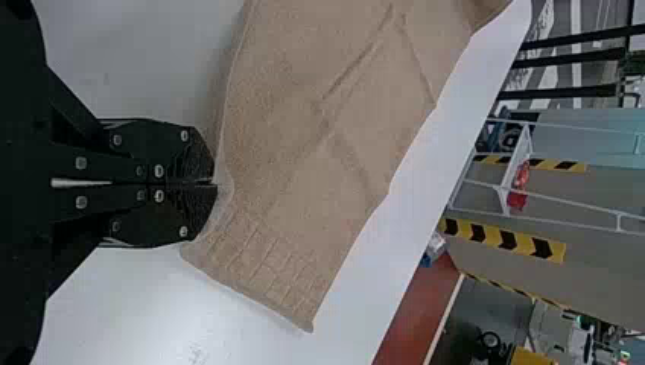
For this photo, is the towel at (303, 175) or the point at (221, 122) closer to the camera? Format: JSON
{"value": "point at (221, 122)"}

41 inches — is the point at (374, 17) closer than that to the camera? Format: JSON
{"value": true}

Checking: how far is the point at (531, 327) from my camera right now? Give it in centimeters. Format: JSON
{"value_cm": 555.0}

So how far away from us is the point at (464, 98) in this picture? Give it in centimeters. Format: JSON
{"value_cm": 64.6}

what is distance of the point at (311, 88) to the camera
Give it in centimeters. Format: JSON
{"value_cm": 37.0}

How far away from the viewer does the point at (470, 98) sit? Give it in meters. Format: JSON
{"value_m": 0.666}

